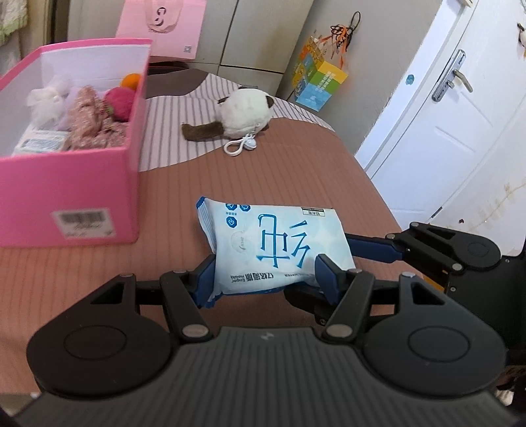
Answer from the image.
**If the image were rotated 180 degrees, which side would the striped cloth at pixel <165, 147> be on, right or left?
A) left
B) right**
B) right

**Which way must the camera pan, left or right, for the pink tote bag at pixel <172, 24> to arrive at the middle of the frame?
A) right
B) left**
B) left

